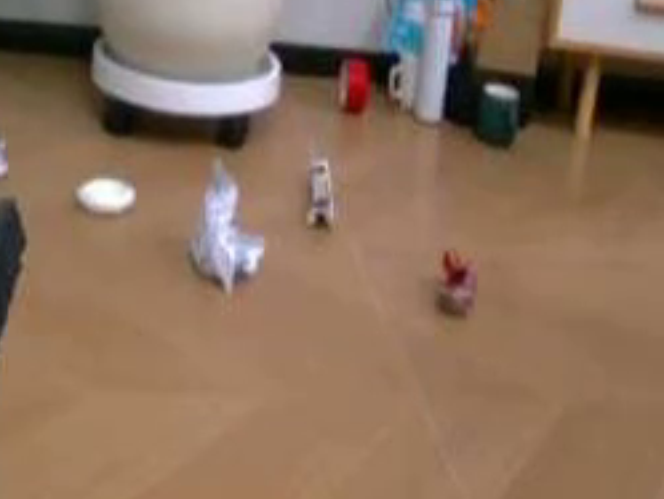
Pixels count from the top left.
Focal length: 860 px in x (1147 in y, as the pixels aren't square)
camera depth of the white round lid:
136 cm
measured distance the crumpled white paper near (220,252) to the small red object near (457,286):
34 cm
